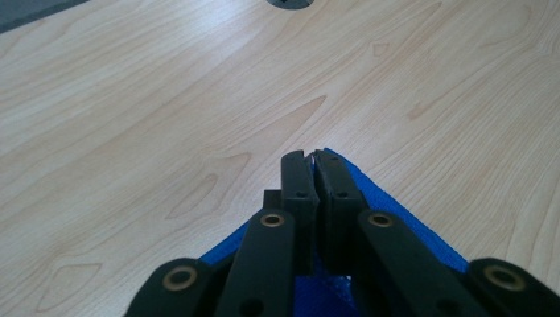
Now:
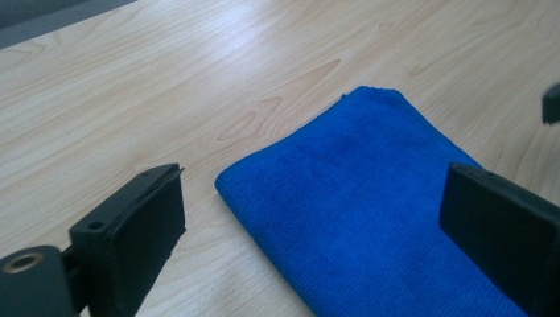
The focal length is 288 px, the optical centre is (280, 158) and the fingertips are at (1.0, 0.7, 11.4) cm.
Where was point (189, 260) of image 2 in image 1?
out of view
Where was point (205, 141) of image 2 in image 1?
[150, 221]
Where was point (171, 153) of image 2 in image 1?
[104, 241]
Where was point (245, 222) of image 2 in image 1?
out of view
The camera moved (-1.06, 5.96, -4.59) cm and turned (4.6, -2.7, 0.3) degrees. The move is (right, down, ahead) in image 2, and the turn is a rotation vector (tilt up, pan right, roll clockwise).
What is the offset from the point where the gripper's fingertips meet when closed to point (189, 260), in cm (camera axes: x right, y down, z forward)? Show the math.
Match in image 1: out of view, so can't triangulate
Depth by eye ≈ 16.1 cm
Right of the camera = (x - centre x) · depth / focal length = (189 - 280) · 16.1 / 288 = -5.1 cm
Down from the camera = (y - centre y) · depth / focal length = (260 - 158) · 16.1 / 288 = 5.7 cm
From the fingertips = (right, down, depth) - fingertips = (-5.1, 5.7, 16.1) - (1.0, 0.7, 11.4) = (-6.1, 5.0, 4.7) cm
Would the fingertips close on that exact spot? no
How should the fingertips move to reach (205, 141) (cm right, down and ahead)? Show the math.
Match in image 1: (150, 221)
Lens distortion: small
With the camera's turn undone = (150, 221) rotated by (-4.6, 2.7, -0.3) degrees = (164, 245)
Parallax in y = 245 - 141 = 104 px
Pixels from centre = 245 - 158 = 87 px
Depth = (focal length · move down - pixels from centre · move ahead) / parallax = (288 · 5.96 - 87 · (-4.59)) / 104 = (1716.48 - (-399.33)) / 104 = 2115.81 / 104 = 20.3 cm
Right of the camera = (x - centre x) · depth / focal length = (205 - 280) · 20.3 / 288 = -5.3 cm
Down from the camera = (y - centre y) · depth / focal length = (141 - 158) · 20.3 / 288 = -1.2 cm
From the fingertips = (right, down, depth) - fingertips = (-5.3, -1.2, 20.3) - (1.0, 0.7, 11.4) = (-6.3, -1.9, 8.9) cm
Would the fingertips close on that exact spot? no
